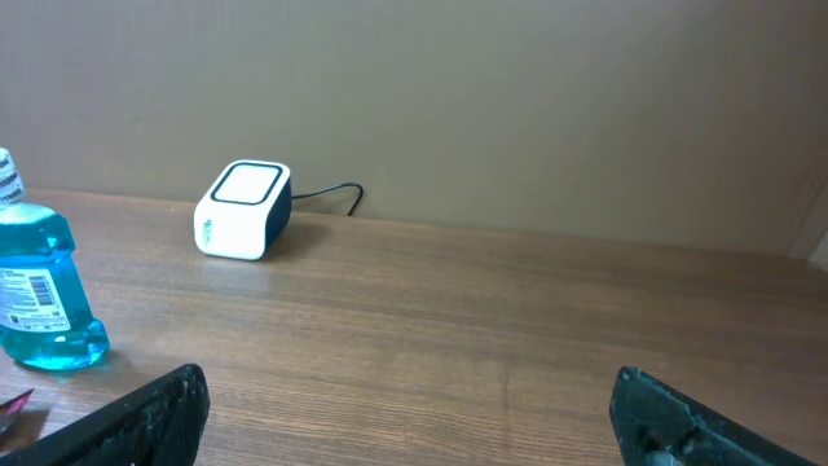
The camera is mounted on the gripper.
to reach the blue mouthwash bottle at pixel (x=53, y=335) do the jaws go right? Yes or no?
no
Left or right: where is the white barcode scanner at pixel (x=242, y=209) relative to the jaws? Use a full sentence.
Relative to the end effector, the white barcode scanner at pixel (x=242, y=209) falls on the left.
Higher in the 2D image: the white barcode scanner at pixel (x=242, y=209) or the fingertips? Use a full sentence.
In the 2D image, the white barcode scanner at pixel (x=242, y=209) appears higher than the fingertips.
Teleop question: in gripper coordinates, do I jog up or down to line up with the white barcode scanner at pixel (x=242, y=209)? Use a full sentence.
For pointing at the white barcode scanner at pixel (x=242, y=209), the required vertical shift in the gripper's own frame is down.
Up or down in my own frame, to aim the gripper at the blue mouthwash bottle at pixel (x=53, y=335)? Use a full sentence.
For pointing at the blue mouthwash bottle at pixel (x=53, y=335), the required vertical shift in the end effector's frame is down.
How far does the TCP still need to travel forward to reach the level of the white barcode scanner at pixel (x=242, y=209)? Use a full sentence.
The along-axis distance from the fingertips to the white barcode scanner at pixel (x=242, y=209) works out to 0.387 metres.
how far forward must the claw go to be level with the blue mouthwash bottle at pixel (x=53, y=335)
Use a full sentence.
The axial distance from the jaws to the blue mouthwash bottle at pixel (x=53, y=335) is 0.185 metres.
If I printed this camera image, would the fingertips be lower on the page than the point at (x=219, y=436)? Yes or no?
No.
